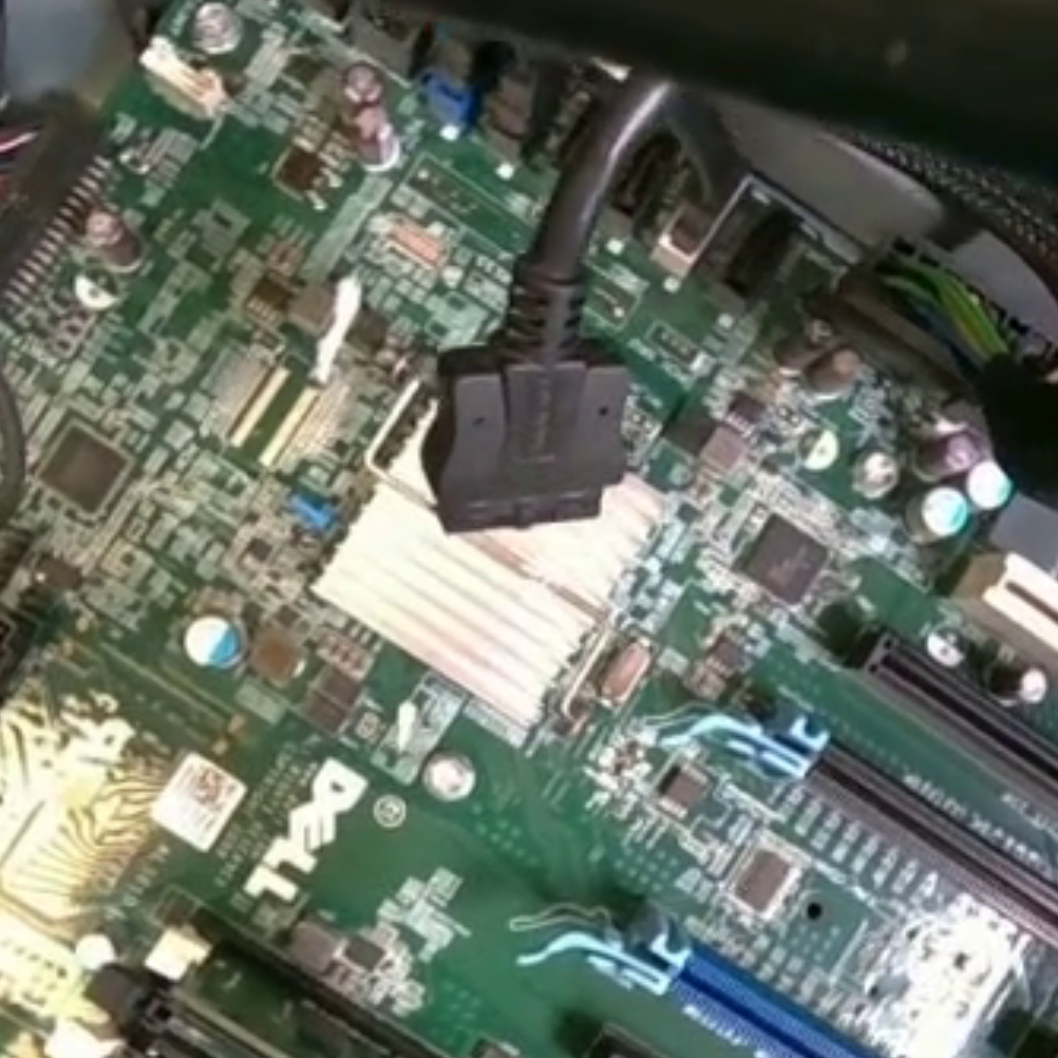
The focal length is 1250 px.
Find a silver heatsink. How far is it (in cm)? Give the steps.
Position in the image: (495, 609)
Endpoints: (383, 474), (604, 621)
Size in the image = sqrt((604 - 383)^2 + (621 - 474)^2) = 265 px
Actual size ≈ 4.3 cm
Distance = focal length * actual size / size in the image = 1250 * 4.3 / 265 = 20.3 cm
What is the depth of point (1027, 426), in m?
0.158
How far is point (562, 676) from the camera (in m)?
0.211
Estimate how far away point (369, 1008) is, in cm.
21.1
